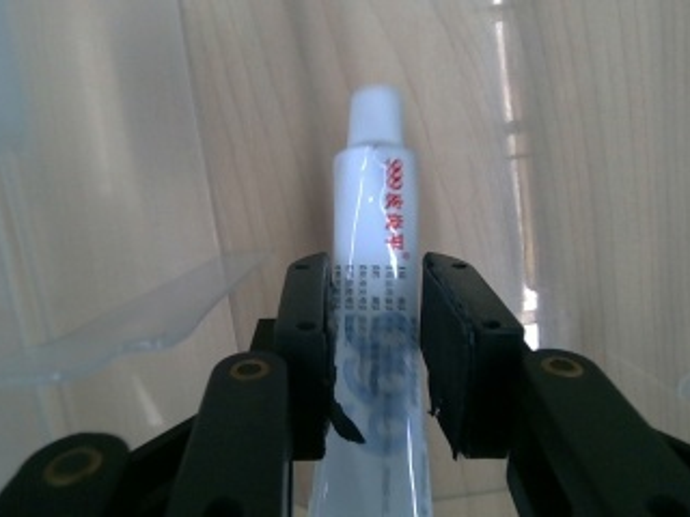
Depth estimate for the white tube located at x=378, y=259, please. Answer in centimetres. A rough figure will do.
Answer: 9
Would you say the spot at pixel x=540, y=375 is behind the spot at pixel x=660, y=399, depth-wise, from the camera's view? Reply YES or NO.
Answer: NO
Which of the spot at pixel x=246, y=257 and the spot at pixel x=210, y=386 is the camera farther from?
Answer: spot at pixel x=246, y=257
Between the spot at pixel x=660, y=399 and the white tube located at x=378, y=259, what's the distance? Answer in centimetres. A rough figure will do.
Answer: 13
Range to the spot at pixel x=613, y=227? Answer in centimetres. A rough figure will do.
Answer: 15
